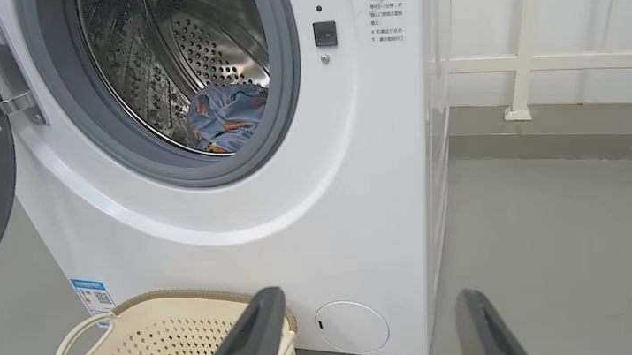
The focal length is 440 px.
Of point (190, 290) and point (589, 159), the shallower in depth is point (190, 290).
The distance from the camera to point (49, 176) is 23.8 inches.
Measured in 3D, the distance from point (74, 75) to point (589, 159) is 39.8 inches.
